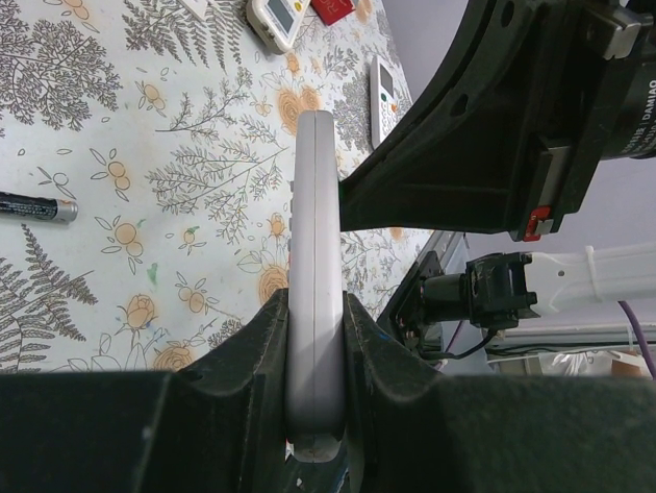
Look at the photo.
(1) Hey, which is nearer the camera, the spot at pixel <616, 40> or the spot at pixel <242, 176>?
Solution: the spot at pixel <616, 40>
(2) What's the depth of the spot at pixel <587, 154> in this frame?
Solution: around 5.9 inches
(3) Guess how far the spot at pixel <495, 447> is from the lens.
Solution: around 1.2 inches
(4) Tell me which of the spot at pixel <93, 181> and the spot at pixel <181, 92> sits nearer to the lens.
Solution: the spot at pixel <93, 181>
(5) Could you check if the spot at pixel <202, 158> is closer to the camera than 5 inches? (Y/N)
Solution: N
(6) Can you measure the spot at pixel <202, 158> to the spot at pixel <587, 154>?
Solution: around 8.9 inches
(7) how far is it the spot at pixel <495, 447> to the spot at pixel <242, 176>
Solution: around 11.8 inches
